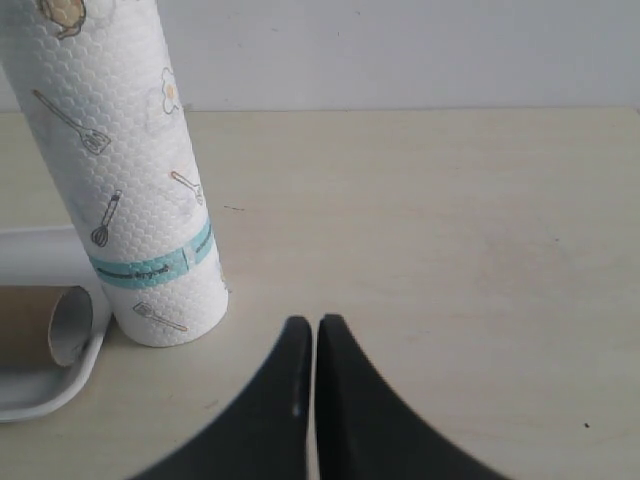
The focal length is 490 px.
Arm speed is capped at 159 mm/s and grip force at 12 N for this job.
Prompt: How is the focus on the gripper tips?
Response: The dark gripper tips look soft and blurry.

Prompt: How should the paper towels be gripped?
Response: Grip them gently around the sides so the soft paper isn't crushed or torn.

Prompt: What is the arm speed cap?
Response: 159 mm/s

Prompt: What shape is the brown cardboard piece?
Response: A hollow cylinder

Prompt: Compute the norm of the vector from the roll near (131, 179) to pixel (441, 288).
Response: About 23.9 cm apart.

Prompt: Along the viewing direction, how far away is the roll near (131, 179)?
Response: Estimated at 26.8 cm.

